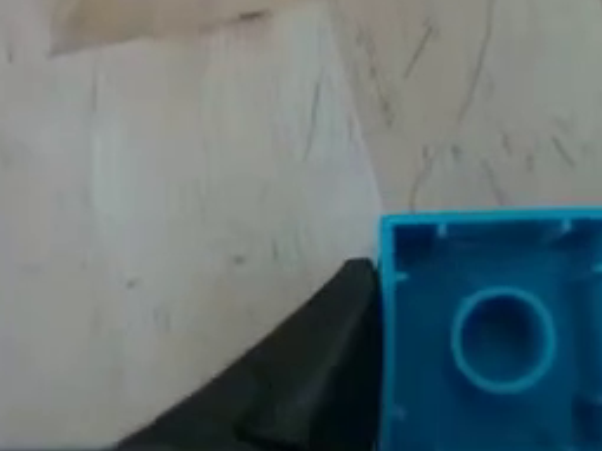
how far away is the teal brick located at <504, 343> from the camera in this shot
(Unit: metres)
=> Approx. 0.100 metres
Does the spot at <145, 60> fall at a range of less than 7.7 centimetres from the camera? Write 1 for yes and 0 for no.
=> 0
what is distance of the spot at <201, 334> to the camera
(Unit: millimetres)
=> Approx. 116 millimetres
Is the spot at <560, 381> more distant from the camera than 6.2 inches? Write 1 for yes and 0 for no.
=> 0
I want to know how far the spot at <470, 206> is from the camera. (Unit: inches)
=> Approx. 4.6 inches
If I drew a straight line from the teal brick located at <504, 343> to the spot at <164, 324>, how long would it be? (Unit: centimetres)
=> Approx. 4.9 centimetres
